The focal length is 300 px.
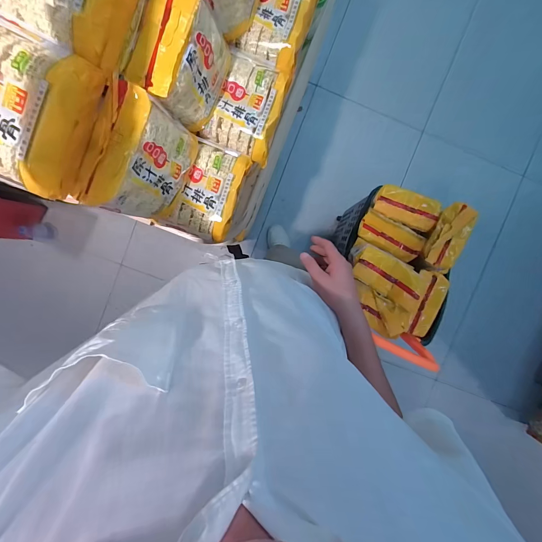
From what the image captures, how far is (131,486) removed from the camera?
179mm

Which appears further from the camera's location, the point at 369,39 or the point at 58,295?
the point at 58,295

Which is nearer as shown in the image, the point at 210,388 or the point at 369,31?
the point at 210,388

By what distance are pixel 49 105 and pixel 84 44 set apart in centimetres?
9.9

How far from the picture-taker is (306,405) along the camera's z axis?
0.831 feet

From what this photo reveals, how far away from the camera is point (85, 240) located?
1.525 m

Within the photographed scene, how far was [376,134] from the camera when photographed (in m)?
1.491

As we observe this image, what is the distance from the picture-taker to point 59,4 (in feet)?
1.264

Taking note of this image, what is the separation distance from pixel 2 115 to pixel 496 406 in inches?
81.92

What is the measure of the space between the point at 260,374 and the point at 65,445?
14.4 centimetres

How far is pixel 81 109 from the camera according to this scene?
16.94 inches

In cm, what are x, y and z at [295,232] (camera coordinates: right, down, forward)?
(12.7, -20.1, 160.4)

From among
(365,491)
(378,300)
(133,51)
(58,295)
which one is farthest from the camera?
(58,295)

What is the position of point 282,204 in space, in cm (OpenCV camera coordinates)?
(5.8, -33.3, 152.4)

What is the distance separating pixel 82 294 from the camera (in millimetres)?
1613

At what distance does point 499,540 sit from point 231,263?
418 mm

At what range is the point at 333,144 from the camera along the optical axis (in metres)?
1.524

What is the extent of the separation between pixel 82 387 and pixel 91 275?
1557 mm

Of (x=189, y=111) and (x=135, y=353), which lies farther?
(x=189, y=111)

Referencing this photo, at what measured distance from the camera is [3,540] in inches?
6.24

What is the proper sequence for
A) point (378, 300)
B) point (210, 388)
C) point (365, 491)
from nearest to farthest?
1. point (365, 491)
2. point (210, 388)
3. point (378, 300)

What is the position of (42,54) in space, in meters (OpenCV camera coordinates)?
(-0.296, -0.280, 0.395)

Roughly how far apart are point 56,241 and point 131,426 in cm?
164.6
